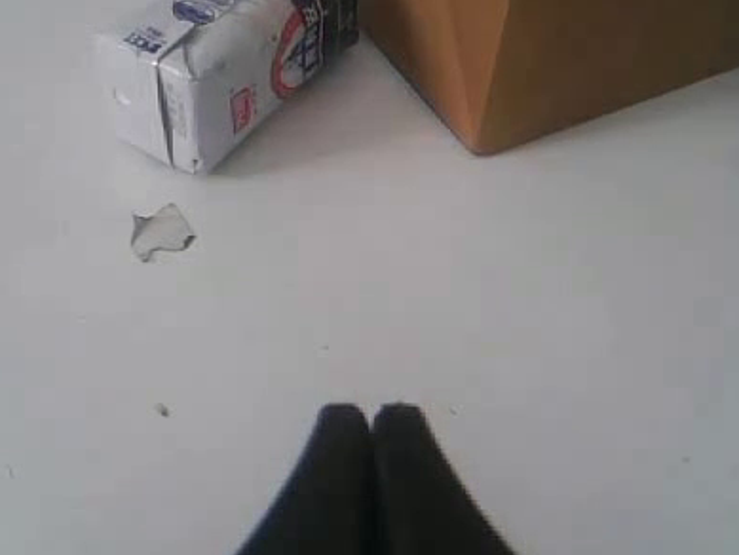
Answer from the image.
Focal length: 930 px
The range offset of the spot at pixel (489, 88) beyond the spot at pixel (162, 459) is 7 cm.
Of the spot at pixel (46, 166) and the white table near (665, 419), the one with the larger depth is the spot at pixel (46, 166).
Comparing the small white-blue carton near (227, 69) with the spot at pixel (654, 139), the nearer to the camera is the small white-blue carton near (227, 69).
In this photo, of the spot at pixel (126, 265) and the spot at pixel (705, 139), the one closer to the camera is the spot at pixel (126, 265).
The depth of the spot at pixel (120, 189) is 32 cm.
